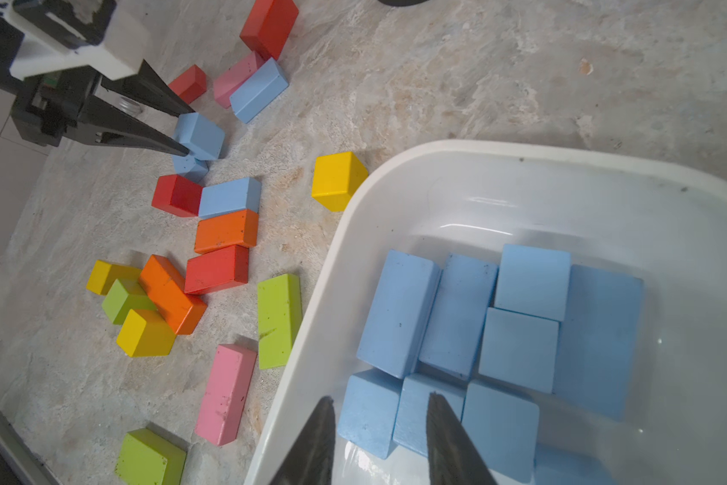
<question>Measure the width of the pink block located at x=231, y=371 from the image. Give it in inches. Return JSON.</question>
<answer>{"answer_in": 1.2}</answer>
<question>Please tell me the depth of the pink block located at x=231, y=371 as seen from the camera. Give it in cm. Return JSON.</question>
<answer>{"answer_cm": 21.9}</answer>
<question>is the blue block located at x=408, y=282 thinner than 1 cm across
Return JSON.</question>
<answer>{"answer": false}</answer>
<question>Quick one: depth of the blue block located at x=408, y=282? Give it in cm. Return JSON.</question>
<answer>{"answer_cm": 16.2}</answer>
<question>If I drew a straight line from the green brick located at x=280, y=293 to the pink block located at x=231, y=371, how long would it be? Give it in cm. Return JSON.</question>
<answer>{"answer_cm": 6.6}</answer>
